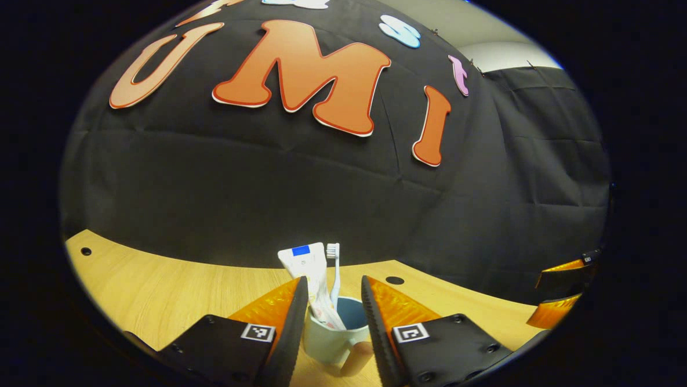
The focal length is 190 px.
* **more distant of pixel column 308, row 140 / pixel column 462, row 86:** pixel column 462, row 86
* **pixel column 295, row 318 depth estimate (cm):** 8.1
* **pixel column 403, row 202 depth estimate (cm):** 57.8
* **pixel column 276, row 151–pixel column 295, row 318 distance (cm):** 34.8
